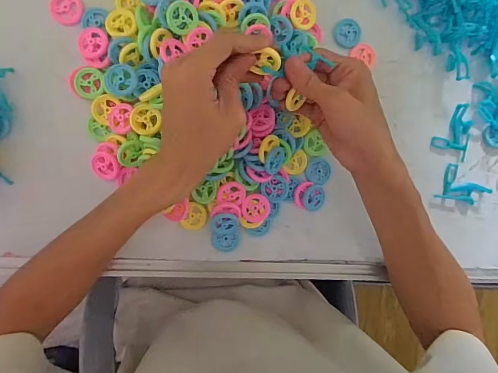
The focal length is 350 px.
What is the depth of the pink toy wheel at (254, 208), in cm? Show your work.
Endpoints: (256, 193), (256, 223)
Physical span ≈ 3.2 cm
Span in the image = 223 - 193 = 30 px
Depth = focal length · physical span / span in the image = 350 · 3.2 / 30 = 37.3 cm
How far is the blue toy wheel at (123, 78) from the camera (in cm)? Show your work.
Endpoints: (104, 80), (138, 80)
Physical span ≈ 3.2 cm
Span in the image = 138 - 104 = 34 px
Depth = focal length · physical span / span in the image = 350 · 3.2 / 34 = 32.9 cm
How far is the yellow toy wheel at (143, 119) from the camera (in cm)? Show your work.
Endpoints: (129, 118), (161, 118)
Physical span ≈ 3.1 cm
Span in the image = 161 - 129 = 32 px
Depth = focal length · physical span / span in the image = 350 · 3.1 / 32 = 33.9 cm
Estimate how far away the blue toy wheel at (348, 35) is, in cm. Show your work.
Endpoints: (346, 18), (346, 49)
Physical span ≈ 3.4 cm
Span in the image = 49 - 18 = 31 px
Depth = focal length · physical span / span in the image = 350 · 3.4 / 31 = 38.4 cm
